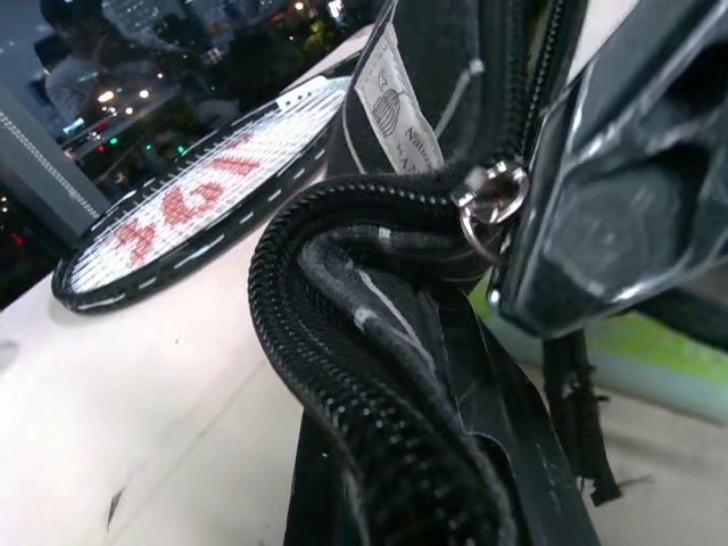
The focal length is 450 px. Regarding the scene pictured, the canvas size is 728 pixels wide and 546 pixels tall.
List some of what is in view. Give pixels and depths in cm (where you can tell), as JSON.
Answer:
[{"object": "zipper teeth", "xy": [342, 377]}, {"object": "white label", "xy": [400, 101], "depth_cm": 8.7}]

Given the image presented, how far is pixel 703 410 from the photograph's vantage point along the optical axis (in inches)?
4.64

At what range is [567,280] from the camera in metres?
0.065

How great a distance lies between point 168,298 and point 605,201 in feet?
0.994

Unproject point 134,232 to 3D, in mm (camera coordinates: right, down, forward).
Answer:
(-209, -39, 406)

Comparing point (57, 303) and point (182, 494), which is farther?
point (57, 303)

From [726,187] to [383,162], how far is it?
2.33 inches

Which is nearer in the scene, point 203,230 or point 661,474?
point 661,474

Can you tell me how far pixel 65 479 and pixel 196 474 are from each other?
0.284 feet

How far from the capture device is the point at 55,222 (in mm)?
648

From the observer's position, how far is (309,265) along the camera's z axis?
6.8cm

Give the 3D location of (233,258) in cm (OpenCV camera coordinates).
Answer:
(-9.2, -1.1, 31.5)

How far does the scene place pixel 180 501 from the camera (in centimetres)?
17.6

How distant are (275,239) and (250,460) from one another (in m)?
0.136

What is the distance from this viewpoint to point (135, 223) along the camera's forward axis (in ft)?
1.388

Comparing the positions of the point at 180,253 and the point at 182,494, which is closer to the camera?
the point at 182,494

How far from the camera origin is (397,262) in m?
0.071

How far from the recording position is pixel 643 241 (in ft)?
0.199
